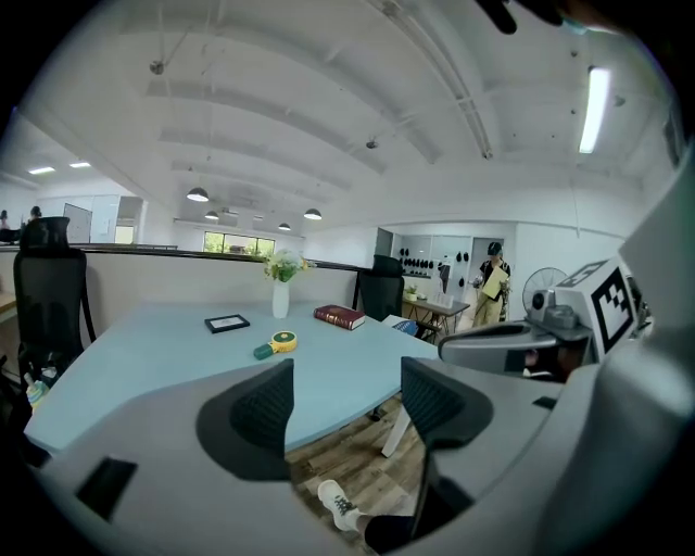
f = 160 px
Okay, the point at column 331, row 162 versus the point at column 317, row 139: which one's closer to the camera?
The nearer one is the point at column 317, row 139.
Give me the range from the camera to the point at column 213, row 248.
Around 4.72 m.
The point at column 210, row 349 and the point at column 213, row 256: which of them is farther from the lens?
The point at column 213, row 256 is further.
What's the depth to the point at column 281, row 212?
Estimated at 6.05 m.
Give the depth of the point at column 472, row 218 relative to the camera.
I'd say 2.43 m.
